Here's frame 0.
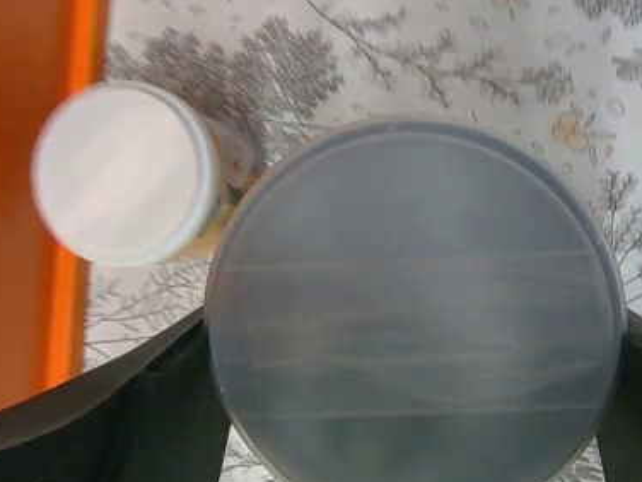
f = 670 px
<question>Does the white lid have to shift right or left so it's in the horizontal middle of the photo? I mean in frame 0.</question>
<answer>right</answer>
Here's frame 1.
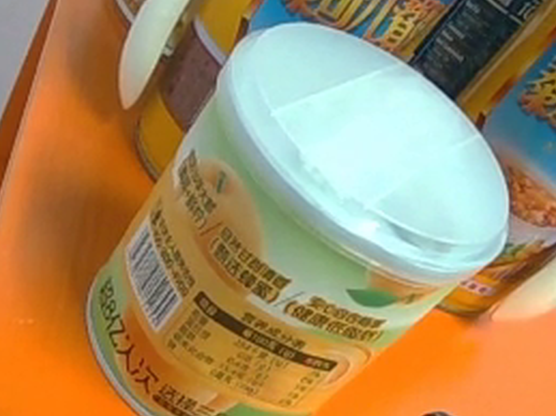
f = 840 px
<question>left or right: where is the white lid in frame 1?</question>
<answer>right</answer>
